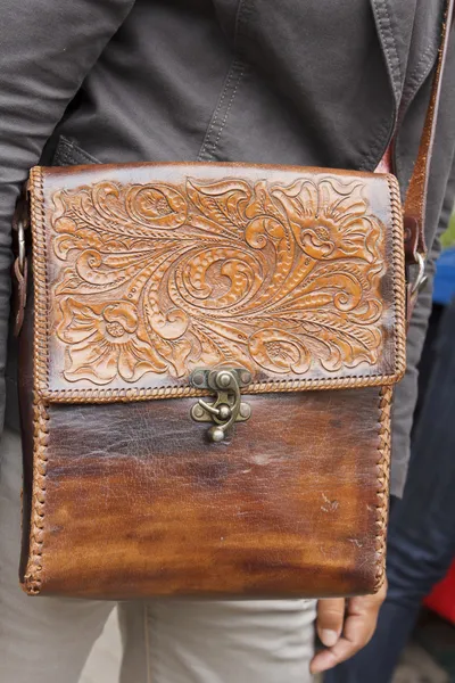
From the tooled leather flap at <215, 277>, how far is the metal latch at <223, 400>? 0.085 metres
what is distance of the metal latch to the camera 0.765 metres
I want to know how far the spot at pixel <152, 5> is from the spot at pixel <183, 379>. 0.260 metres
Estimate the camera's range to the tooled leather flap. 0.769 metres
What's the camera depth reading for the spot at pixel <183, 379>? 0.764 metres
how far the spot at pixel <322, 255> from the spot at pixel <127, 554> 0.248 metres
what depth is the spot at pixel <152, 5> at 0.770 metres
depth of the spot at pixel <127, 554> 0.768 metres
